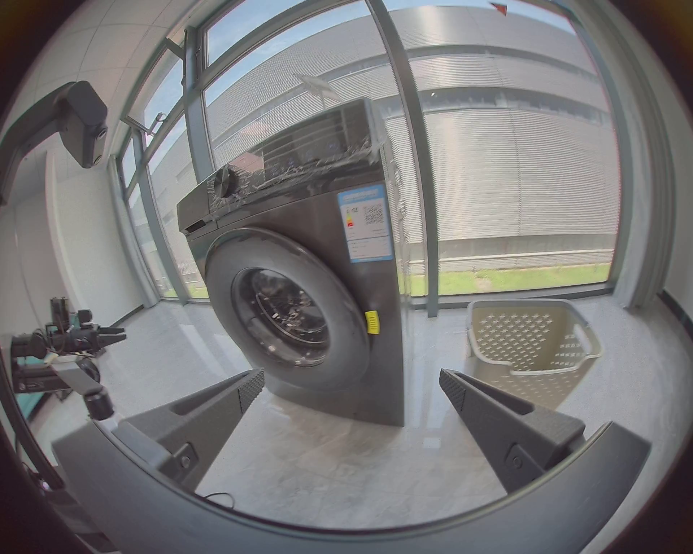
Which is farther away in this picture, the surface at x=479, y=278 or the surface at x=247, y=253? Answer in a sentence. Of the pair the surface at x=479, y=278 and the surface at x=247, y=253, the one farther out is the surface at x=479, y=278.
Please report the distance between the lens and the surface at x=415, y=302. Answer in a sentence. By my estimate, the surface at x=415, y=302 is 43.4 inches from the camera.
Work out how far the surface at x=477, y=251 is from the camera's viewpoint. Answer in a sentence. The estimated depth of the surface at x=477, y=251 from the camera is 35.6 inches.
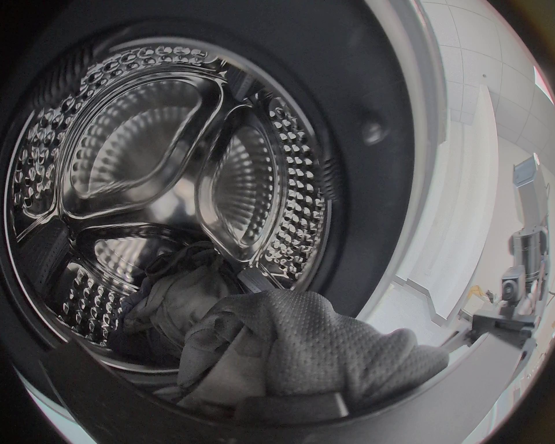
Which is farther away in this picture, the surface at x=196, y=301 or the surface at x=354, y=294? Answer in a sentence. Of the pair the surface at x=196, y=301 and the surface at x=354, y=294, the one farther out is the surface at x=196, y=301.
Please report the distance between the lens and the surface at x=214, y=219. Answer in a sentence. By my estimate, the surface at x=214, y=219 is 11.4 inches from the camera.
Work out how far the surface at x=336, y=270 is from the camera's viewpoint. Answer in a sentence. The estimated depth of the surface at x=336, y=270 from the camera is 5.7 inches.
